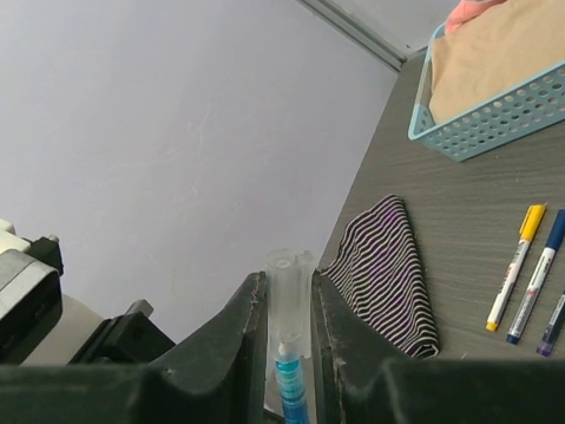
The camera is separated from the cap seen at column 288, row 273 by 14.1cm.
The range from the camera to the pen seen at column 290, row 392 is 17.0cm.
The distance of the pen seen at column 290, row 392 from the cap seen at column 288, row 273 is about 5.6cm.
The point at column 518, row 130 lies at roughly 54.0cm from the camera.
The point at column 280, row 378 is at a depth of 16.6cm.
